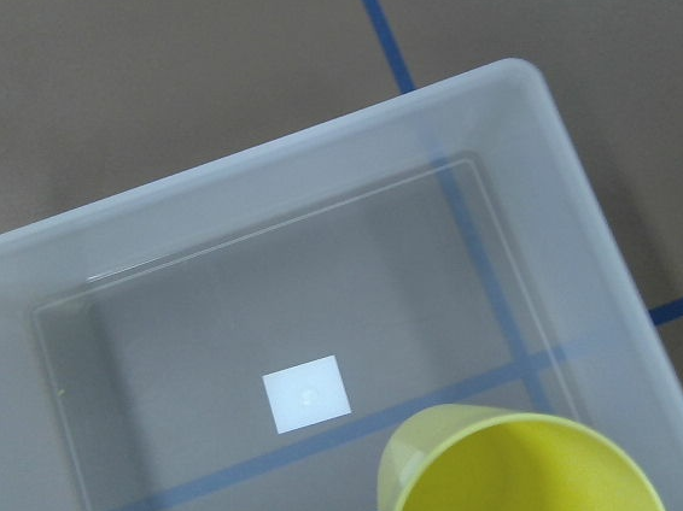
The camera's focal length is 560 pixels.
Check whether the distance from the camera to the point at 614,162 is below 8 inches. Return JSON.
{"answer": false}
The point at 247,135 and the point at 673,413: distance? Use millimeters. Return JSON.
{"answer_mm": 274}
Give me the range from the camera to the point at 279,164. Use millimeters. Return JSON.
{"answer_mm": 271}
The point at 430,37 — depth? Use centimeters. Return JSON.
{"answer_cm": 35.8}
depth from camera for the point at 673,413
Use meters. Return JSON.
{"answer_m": 0.235}
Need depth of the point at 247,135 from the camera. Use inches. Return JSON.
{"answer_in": 14.0}
